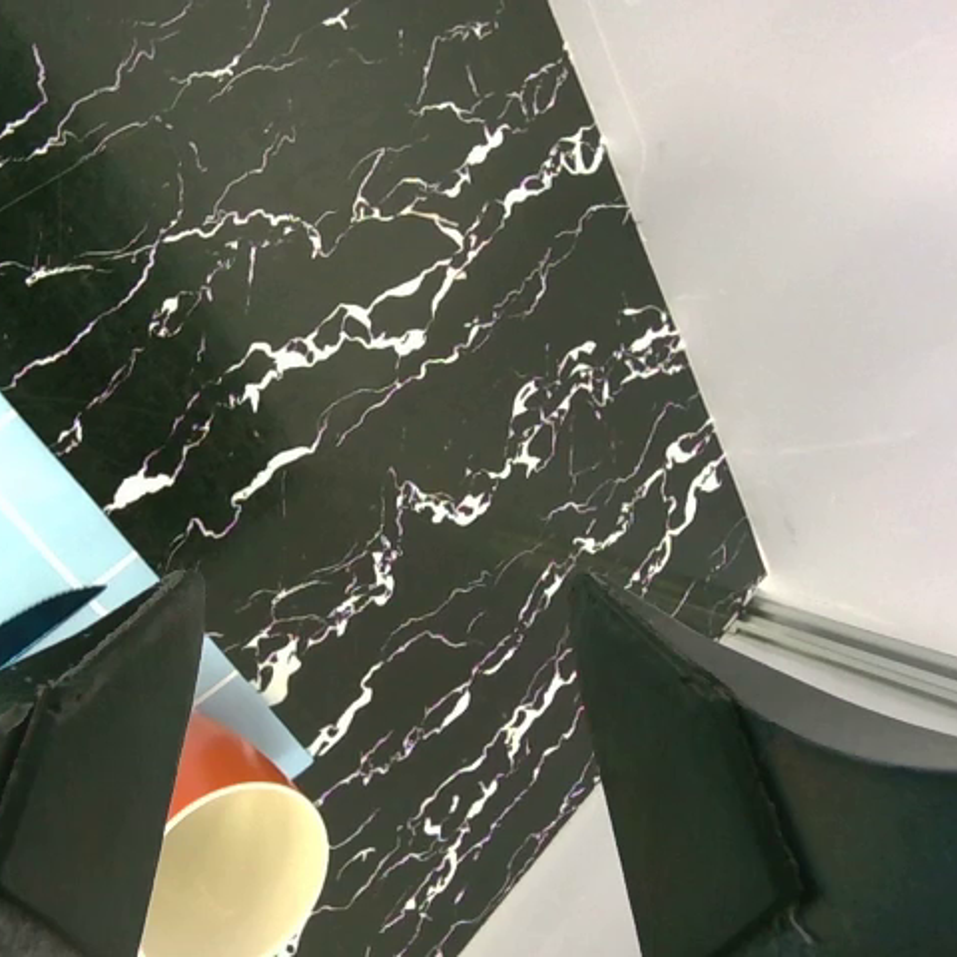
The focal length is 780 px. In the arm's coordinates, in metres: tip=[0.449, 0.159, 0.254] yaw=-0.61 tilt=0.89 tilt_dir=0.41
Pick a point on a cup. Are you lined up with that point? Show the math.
Cup: pixel (240, 876)
Where the gripper would land if lowered straight down: (97, 468)
Offset right in the picture ≈ 0.034 m
Offset up in the picture ≈ -0.175 m
Picture right, in the arm's axes = (cos(yaw), sin(yaw)) = (cos(-0.61), sin(-0.61)) = (0.820, -0.573)
Picture up, in the arm's axes = (-sin(yaw), cos(yaw)) = (0.573, 0.820)
Move = offset right × picture right + offset up × picture up = 0.034 × (0.820, -0.573) + (-0.175) × (0.573, 0.820) = (-0.072, -0.163) m
Target = tip + move = (0.449, 0.159) + (-0.072, -0.163) = (0.377, -0.004) m
Length of the move = √((-0.072)² + (-0.163)²) = 0.178 m
Lined up (within 0.02 m)? 0.178 ≥ 0.02, so no
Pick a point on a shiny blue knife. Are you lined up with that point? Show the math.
Shiny blue knife: pixel (28, 627)
Where the gripper would land if lowered straight down: (97, 468)
Offset right in the picture ≈ -0.034 m
Offset up in the picture ≈ -0.068 m
Picture right, in the arm's axes = (cos(yaw), sin(yaw)) = (cos(-0.61), sin(-0.61)) = (0.820, -0.573)
Picture up, in the arm's axes = (-sin(yaw), cos(yaw)) = (0.573, 0.820)
Move = offset right × picture right + offset up × picture up = -0.034 × (0.820, -0.573) + (-0.068) × (0.573, 0.820) = (-0.067, -0.036) m
Target = tip + move = (0.449, 0.159) + (-0.067, -0.036) = (0.382, 0.123) m
Length of the move = √((-0.067)² + (-0.036)²) = 0.076 m
Lined up (within 0.02 m)? 0.076 ≥ 0.02, so no
